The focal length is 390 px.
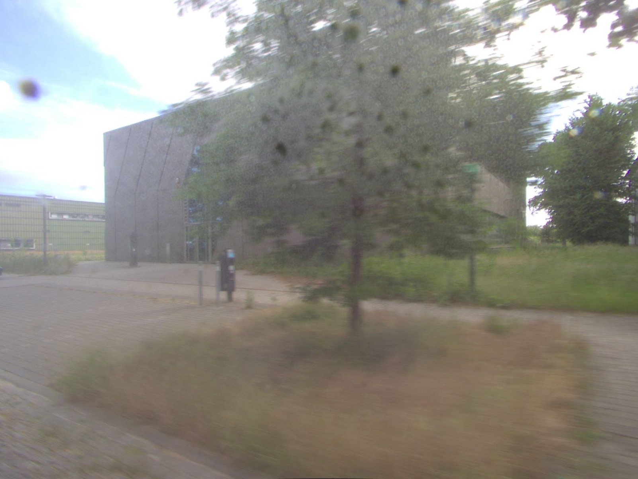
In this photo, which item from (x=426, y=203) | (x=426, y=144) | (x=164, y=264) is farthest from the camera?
(x=164, y=264)

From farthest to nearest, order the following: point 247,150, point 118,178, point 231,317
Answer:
point 118,178
point 231,317
point 247,150

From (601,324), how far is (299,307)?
5.60 m

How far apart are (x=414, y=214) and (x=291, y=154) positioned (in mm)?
2222

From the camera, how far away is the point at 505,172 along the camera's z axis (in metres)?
4.13

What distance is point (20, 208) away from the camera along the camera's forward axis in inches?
2858

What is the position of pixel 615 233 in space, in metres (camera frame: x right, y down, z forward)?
(30.11, -0.55, 39.20)

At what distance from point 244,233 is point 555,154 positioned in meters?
3.82

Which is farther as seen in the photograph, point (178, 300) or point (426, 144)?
point (178, 300)

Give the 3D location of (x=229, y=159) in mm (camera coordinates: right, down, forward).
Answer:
(-1066, -920, 4704)

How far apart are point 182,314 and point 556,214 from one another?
45.2m

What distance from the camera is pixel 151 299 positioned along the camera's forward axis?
11307mm

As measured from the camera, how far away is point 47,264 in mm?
22163

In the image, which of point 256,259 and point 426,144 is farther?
point 256,259

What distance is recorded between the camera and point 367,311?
6.80 metres

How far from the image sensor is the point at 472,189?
4590 mm

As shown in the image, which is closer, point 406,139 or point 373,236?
point 406,139

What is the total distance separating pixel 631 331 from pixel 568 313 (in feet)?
5.46

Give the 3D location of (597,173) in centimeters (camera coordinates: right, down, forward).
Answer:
(2829, -645, 3938)

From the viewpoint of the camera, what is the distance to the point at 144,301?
36.3ft

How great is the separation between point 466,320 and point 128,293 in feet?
33.7

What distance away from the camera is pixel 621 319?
7208 millimetres

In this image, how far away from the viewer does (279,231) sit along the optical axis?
16.0 feet
